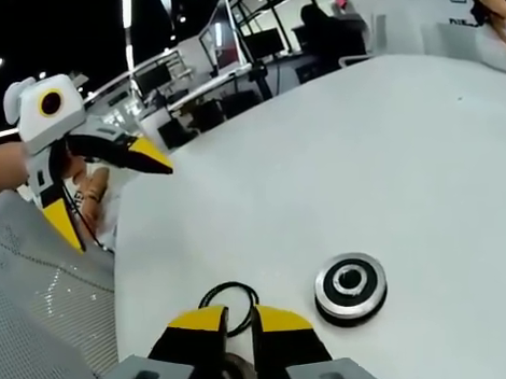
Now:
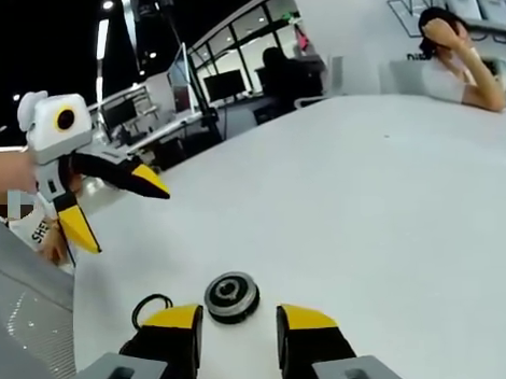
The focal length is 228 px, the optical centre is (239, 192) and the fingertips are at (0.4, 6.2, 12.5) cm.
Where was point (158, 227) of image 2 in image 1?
[196, 197]
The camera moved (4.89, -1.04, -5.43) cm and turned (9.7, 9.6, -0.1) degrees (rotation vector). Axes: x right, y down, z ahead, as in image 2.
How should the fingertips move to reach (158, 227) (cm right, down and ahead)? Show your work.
Match in image 1: (196, 197)
Lens distortion: too large to triangulate
Estimated depth ≈ 33.3 cm
Right of the camera ≈ -12.5 cm
Down from the camera ≈ 5.4 cm
Offset = (right, down, depth) - fingertips = (-12.5, 5.4, 33.3) - (0.4, 6.2, 12.5) = (-12.9, -0.8, 20.8) cm
If I closed now, would that point be between the fingertips? no
